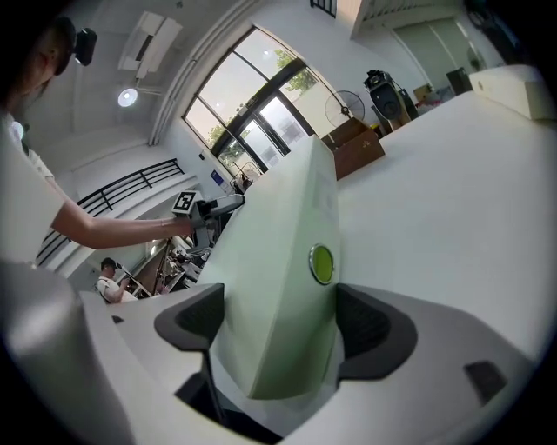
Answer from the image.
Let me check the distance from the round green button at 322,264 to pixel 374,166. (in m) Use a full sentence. A straight line from the round green button at 322,264 to pixel 374,166 would be 0.28m long.
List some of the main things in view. Pale green box, gripper fingers, people, window, fan, brown box, white table
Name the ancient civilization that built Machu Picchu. The Inca
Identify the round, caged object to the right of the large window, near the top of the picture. It looks like an electric fan.
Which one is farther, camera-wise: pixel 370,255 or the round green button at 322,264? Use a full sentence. Of pixel 370,255 and the round green button at 322,264, the camera is farther from pixel 370,255.
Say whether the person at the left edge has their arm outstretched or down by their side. The person's arm is outstretched.
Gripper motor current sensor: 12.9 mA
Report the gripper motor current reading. The gripper motor current is 12.9 mA.
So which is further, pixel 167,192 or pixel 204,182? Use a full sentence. Comparing pixel 204,182 and pixel 167,192, the more distant object is pixel 204,182.
